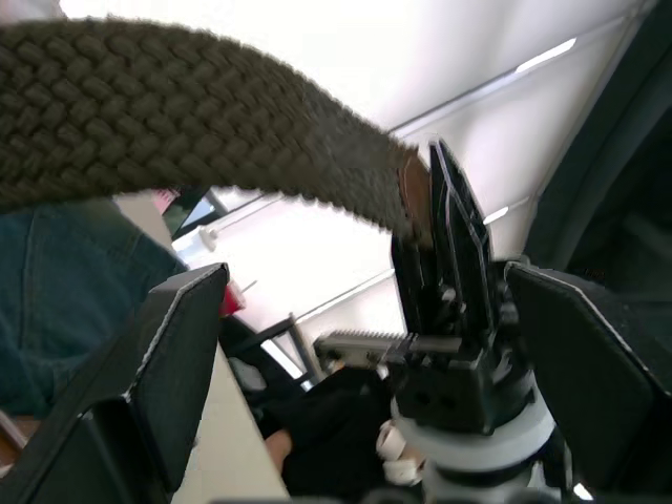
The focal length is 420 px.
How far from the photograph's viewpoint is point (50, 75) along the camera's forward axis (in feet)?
0.240

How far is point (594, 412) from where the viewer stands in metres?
0.072

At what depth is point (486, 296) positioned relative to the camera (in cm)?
14.7

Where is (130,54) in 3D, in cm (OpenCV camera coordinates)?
(-3.9, -3.7, 7.7)

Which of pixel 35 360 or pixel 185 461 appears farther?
pixel 35 360

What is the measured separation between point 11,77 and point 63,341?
24.2 cm

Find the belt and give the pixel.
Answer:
(189,117)

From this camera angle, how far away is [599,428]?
7.1 cm

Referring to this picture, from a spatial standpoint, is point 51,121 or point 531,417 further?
point 531,417

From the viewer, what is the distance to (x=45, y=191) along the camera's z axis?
0.252 ft

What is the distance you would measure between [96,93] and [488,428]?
0.158 metres

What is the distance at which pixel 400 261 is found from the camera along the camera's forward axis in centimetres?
15.6

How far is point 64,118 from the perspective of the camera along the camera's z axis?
0.244 feet

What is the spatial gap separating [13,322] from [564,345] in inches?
10.60

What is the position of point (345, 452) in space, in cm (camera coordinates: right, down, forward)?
(2.4, 47.6, 96.6)

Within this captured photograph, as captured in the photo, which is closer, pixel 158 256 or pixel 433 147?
pixel 433 147

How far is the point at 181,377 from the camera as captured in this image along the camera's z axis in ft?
0.237

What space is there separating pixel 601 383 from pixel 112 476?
0.260ft
